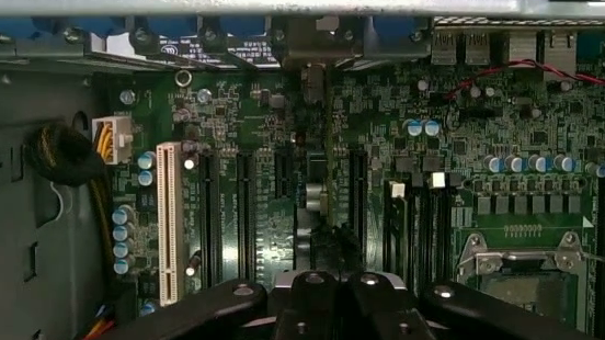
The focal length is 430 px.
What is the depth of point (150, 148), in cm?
23.6
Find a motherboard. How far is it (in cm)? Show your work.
Location: (424, 171)
Edges: (112, 173), (598, 195)
Size in pixels = √((598 - 112)² + (195 - 173)²) = 486 px
Physical size ≈ 27.4 cm
Depth = focal length · physical size / size in pixels = 430 · 27.4 / 486 = 24.2 cm
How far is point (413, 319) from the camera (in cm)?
8.7
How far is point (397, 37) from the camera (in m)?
0.128
